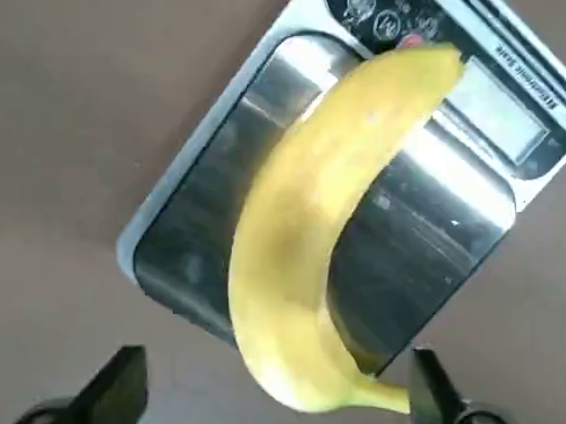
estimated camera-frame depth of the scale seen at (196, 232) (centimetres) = 22
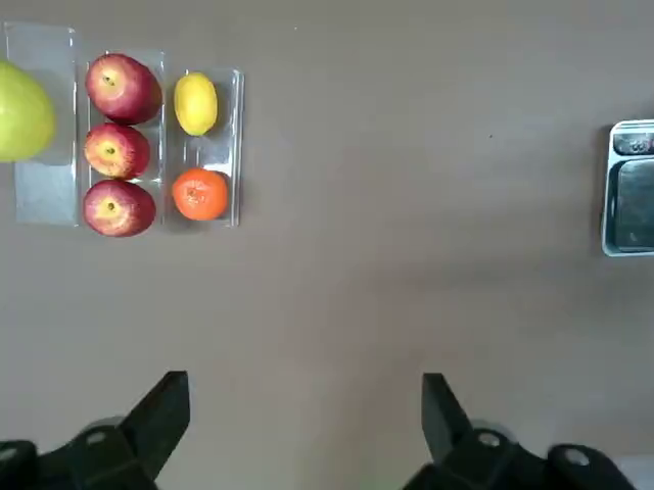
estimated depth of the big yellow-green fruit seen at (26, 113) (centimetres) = 41
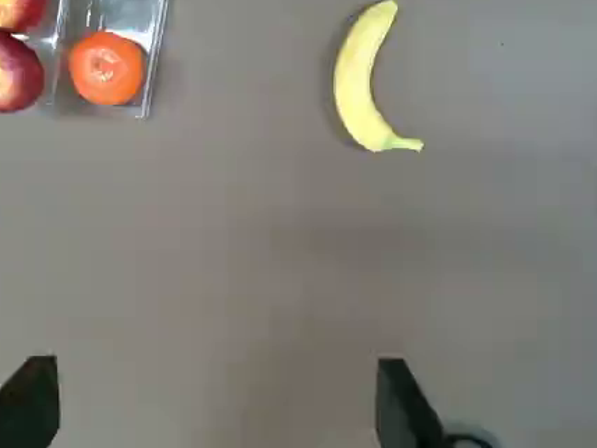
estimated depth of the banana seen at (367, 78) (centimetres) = 61
